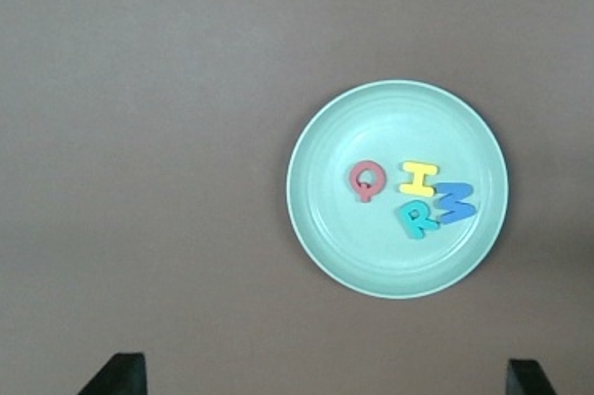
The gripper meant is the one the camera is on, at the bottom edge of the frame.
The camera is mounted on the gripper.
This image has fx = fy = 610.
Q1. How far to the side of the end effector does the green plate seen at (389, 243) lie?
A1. Right by 3.2 cm

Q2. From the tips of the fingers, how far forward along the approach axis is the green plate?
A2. 40.9 cm

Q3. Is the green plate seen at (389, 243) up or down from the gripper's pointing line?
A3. Down

